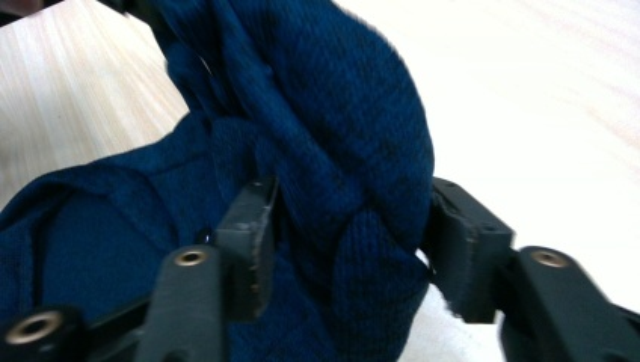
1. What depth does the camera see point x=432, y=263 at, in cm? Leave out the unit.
8.9
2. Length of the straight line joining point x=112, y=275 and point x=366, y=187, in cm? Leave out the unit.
19.8
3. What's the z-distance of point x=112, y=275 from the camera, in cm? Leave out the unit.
20.5
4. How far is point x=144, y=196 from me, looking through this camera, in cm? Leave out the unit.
22.7
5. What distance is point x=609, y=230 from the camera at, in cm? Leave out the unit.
18.5
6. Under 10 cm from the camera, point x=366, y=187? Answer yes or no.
yes
